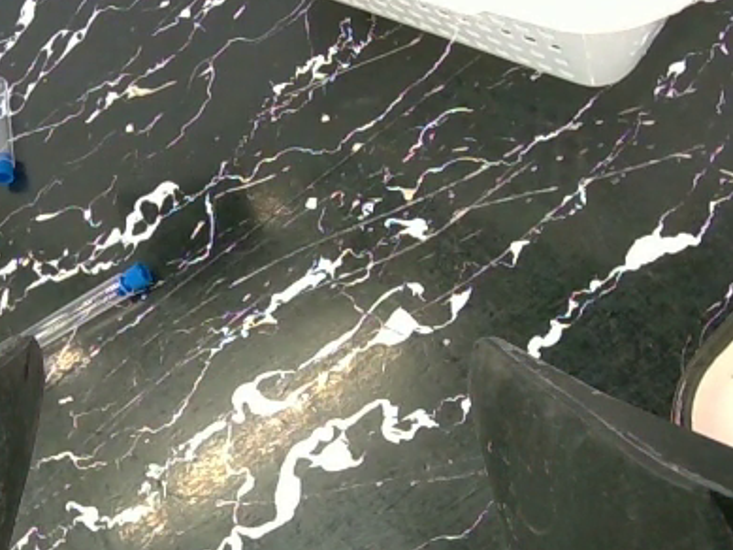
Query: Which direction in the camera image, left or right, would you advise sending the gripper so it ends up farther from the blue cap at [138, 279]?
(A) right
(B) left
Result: (A)
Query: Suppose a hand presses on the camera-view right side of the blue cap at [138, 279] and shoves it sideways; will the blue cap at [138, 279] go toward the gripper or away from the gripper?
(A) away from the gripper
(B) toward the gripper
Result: (A)
